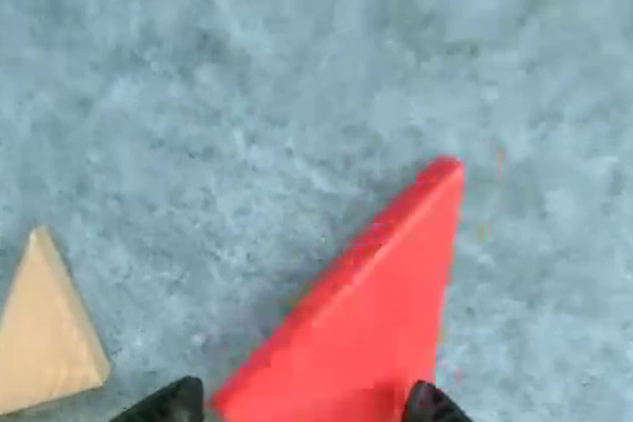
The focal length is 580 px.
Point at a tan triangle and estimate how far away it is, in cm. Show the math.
Position in the image: (47, 356)
Opposite edges: (0, 322), (108, 360)
Apparent size = sqrt((108 - 0)^2 + (360 - 322)^2) = 114 px
Physical size ≈ 2.4 cm
Depth = focal length * physical size / apparent size = 580 * 2.4 / 114 = 12.2 cm
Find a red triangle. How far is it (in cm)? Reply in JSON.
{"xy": [316, 395], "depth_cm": 11.6}
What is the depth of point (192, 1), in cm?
10.3
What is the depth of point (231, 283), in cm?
12.5
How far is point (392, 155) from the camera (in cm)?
11.3
